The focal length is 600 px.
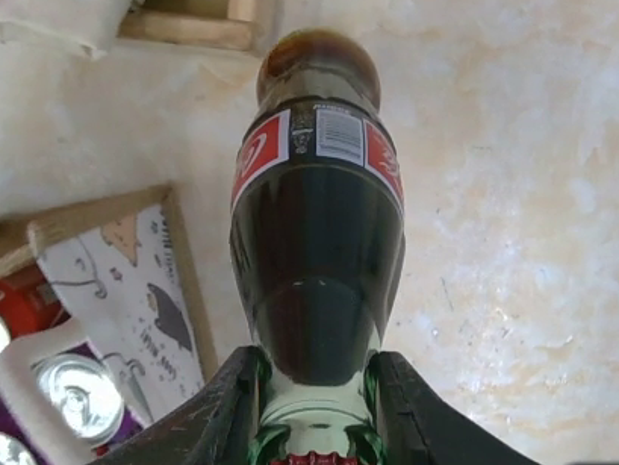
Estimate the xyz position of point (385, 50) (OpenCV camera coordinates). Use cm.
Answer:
(4.8, -11.4, 38.1)

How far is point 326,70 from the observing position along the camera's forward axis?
0.727 feet

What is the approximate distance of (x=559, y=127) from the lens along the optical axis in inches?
14.83

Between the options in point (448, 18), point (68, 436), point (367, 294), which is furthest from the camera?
point (448, 18)

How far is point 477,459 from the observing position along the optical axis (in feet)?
0.254

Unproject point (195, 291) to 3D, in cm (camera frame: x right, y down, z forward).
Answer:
(-7.9, 4.1, 41.5)

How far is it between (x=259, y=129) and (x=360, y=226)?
54 millimetres

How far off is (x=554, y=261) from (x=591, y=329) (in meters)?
0.055

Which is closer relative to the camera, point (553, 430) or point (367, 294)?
point (367, 294)

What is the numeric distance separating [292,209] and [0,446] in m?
0.258

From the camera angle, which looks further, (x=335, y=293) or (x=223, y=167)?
(x=223, y=167)

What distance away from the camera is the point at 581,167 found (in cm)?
37.9

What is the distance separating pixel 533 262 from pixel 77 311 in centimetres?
28.3

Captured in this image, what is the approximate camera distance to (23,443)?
319mm

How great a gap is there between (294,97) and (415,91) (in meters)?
0.202

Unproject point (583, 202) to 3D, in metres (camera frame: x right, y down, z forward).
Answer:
(0.180, -0.020, 0.382)

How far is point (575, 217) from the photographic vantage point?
384mm

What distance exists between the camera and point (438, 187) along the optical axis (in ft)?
1.279

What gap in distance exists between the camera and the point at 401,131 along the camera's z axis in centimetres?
38.7

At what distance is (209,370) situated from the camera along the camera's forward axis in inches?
16.60

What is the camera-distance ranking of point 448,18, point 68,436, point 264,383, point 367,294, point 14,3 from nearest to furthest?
1. point 264,383
2. point 367,294
3. point 68,436
4. point 14,3
5. point 448,18

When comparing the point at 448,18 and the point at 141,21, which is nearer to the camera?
the point at 141,21

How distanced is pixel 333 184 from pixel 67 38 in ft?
0.652
